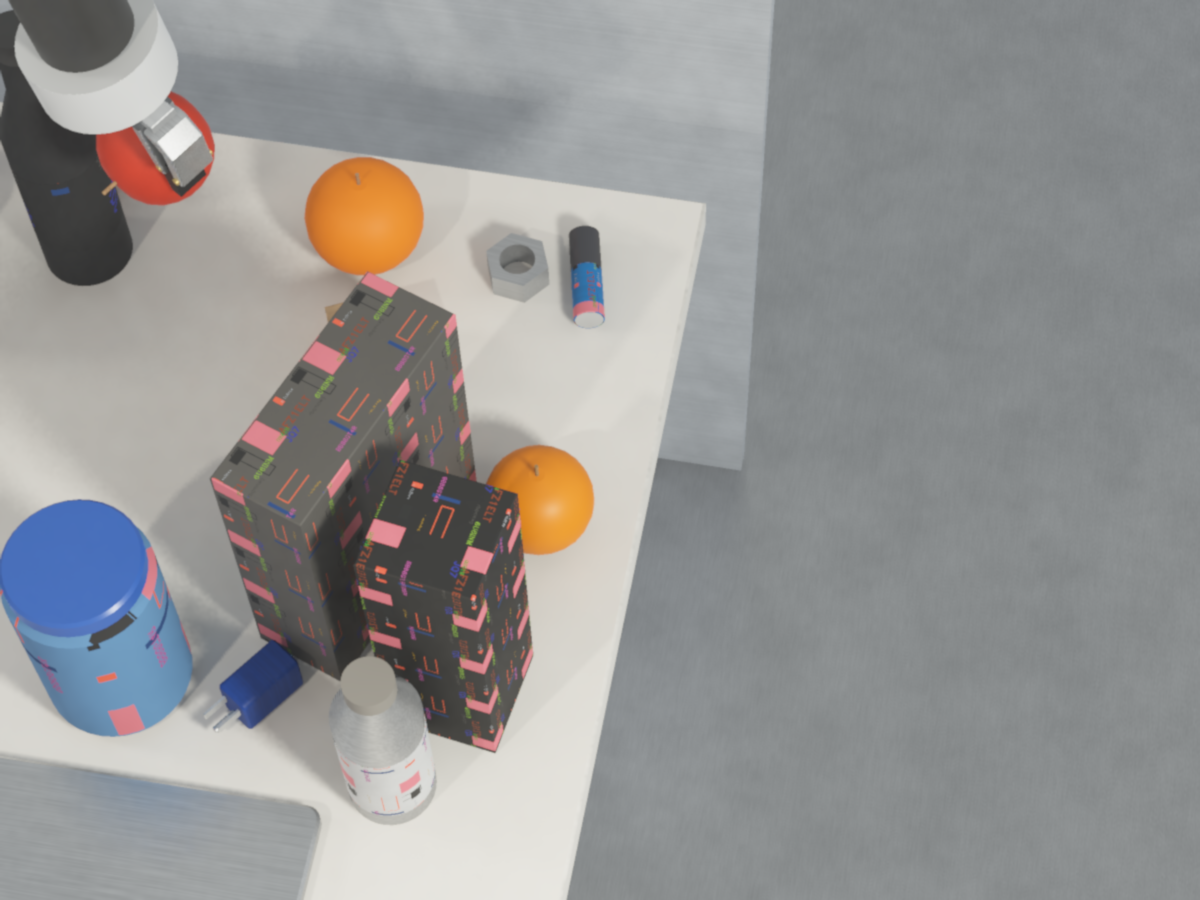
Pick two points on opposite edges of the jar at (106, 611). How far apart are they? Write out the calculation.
Real size ≈ 8.7 cm
Edge pixels: (26, 652), (165, 583)
Size in pixels = √((165 - 26)² + (652 - 583)²) = 155 px
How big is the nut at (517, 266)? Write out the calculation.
Real size ≈ 4.9 cm
Edge pixels: (510, 233), (525, 301)
Size in pixels = √((525 - 510)² + (301 - 233)²) = 70 px
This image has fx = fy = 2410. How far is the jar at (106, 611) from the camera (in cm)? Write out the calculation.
Depth = focal length · real size / size in pixels = 2410 · 8.7 / 155 = 135.3 cm
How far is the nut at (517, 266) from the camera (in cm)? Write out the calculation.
Depth = focal length · real size / size in pixels = 2410 · 4.9 / 70 = 168.7 cm
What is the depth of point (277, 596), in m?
1.42
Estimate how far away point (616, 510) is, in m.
1.54
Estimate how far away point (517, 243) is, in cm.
161.9
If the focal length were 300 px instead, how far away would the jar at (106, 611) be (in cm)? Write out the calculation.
Depth = focal length · real size / size in pixels = 300 · 8.7 / 155 = 16.8 cm
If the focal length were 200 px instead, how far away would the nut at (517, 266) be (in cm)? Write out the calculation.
Depth = focal length · real size / size in pixels = 200 · 4.9 / 70 = 14.0 cm
